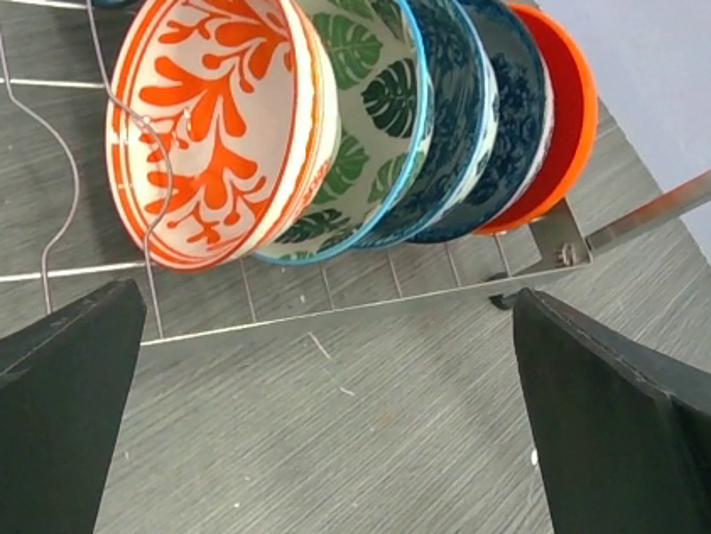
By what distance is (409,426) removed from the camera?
13.53 inches

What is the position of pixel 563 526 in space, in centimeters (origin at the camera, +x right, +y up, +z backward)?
(3.8, -4.7, -12.3)

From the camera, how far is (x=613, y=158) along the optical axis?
0.546m

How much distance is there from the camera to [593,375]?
0.107 metres

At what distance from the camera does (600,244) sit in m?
0.346

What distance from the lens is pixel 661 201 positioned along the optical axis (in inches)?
12.70

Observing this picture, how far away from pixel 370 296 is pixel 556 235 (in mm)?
107

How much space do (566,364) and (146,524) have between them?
0.669 ft

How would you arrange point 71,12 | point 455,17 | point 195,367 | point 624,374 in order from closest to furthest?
point 624,374, point 455,17, point 195,367, point 71,12

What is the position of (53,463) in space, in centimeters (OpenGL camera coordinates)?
(-4.8, -3.1, -10.4)

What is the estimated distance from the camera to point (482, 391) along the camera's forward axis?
0.378 metres

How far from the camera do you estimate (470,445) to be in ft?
1.179

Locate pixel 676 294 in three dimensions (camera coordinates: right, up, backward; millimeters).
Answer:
(248, -21, -518)

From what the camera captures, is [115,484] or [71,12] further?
[71,12]

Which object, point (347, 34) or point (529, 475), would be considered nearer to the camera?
point (347, 34)

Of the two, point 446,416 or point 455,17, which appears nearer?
point 455,17

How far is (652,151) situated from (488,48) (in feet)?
1.370

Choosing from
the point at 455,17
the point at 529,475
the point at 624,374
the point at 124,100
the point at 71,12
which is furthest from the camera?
the point at 529,475

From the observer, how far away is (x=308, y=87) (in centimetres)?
20.3

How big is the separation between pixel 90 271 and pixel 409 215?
139 mm

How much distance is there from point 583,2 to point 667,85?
0.362 feet

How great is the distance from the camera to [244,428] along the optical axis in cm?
29.7

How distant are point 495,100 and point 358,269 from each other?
0.134 meters
